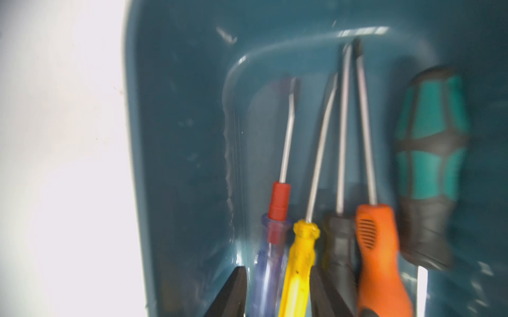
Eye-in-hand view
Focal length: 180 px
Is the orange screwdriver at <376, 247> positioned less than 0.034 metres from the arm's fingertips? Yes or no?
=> no
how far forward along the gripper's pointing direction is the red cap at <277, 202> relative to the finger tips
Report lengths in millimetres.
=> 35 millimetres
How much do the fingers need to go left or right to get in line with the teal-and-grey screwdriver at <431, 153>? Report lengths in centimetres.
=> right: 8 centimetres
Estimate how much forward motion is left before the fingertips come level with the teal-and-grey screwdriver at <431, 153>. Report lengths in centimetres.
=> 2 centimetres
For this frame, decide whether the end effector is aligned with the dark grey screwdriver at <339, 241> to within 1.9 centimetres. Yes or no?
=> no
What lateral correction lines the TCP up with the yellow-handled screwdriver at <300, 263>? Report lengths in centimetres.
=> right: 2 centimetres
